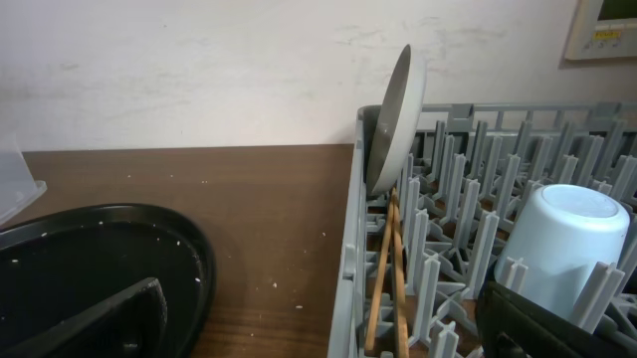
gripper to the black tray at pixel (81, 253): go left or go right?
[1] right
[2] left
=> 2
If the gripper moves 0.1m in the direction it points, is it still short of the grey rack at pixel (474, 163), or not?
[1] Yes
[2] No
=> 1
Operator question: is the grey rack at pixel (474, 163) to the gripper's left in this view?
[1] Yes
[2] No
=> 2
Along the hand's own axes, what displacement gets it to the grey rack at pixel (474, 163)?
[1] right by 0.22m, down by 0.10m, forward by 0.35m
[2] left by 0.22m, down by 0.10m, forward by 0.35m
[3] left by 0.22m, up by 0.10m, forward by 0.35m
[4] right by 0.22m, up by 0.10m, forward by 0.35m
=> 1
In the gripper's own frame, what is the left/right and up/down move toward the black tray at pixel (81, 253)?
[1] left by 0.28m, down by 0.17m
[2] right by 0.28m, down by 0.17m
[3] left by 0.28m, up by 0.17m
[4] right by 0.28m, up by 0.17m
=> 1
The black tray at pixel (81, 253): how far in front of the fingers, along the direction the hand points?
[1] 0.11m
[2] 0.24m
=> 2
